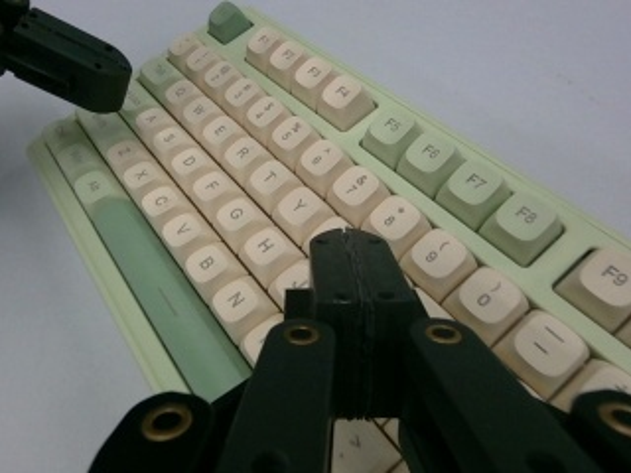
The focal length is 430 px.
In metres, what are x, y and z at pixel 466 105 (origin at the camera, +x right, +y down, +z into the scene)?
(0.074, -0.065, 0.212)

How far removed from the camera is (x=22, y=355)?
172 mm

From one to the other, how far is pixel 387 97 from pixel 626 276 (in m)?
0.109

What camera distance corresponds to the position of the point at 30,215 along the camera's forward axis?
0.708 ft

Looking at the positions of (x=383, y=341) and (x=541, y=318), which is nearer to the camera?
(x=383, y=341)

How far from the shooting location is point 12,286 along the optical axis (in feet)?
0.631

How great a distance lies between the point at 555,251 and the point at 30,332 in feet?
0.665

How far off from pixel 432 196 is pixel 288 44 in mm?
102

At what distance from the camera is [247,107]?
0.615ft

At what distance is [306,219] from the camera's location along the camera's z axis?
150 millimetres

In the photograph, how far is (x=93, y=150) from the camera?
197 mm

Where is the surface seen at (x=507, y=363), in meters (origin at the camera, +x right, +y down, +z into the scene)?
(0.052, 0.035, 0.118)

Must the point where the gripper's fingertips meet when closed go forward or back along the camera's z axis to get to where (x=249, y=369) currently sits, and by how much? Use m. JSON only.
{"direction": "forward", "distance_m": 0.020}

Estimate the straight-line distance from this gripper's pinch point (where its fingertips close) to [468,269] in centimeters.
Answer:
4.2

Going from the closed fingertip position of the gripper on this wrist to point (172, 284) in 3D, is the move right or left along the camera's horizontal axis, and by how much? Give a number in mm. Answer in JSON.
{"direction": "left", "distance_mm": 56}

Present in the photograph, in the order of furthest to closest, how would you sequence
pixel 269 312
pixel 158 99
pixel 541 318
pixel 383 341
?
pixel 158 99 > pixel 269 312 > pixel 541 318 > pixel 383 341

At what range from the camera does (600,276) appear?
0.118m

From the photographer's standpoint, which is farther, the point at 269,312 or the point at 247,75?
the point at 247,75

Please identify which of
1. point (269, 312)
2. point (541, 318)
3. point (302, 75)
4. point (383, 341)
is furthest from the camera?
point (302, 75)

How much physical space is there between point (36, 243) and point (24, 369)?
0.065m

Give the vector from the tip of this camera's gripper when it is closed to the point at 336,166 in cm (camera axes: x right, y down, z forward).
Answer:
(0.1, -3.2, 4.5)

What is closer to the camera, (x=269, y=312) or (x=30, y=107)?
(x=269, y=312)

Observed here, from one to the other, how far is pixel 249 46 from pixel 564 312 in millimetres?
173

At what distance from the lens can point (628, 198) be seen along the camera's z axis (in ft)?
0.562

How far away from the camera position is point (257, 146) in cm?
17.3

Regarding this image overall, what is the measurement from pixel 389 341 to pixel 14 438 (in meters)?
0.157

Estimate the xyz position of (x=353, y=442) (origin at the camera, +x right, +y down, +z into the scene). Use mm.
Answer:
(10, 54, 112)
